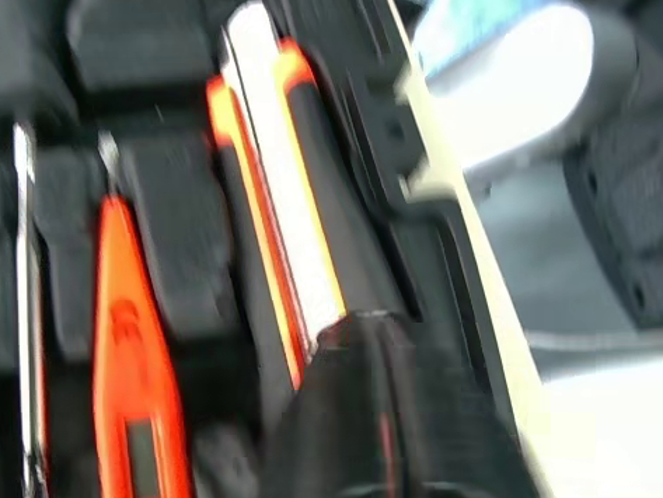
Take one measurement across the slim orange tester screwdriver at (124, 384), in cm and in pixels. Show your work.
Physical size ≈ 1.6 cm
Endpoints: (95, 387), (174, 379)
Apparent size = √((174 − 95)² + (387 − 379)²) = 79 px
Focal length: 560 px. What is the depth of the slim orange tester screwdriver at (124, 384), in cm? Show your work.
Distance = focal length × physical size / apparent size = 560 × 1.6 / 79 = 11.3 cm
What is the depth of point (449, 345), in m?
0.123
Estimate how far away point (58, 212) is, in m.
0.125
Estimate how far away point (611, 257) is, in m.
0.324
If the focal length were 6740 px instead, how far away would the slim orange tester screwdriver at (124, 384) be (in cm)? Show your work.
Distance = focal length × physical size / apparent size = 6740 × 1.6 / 79 = 136.5 cm
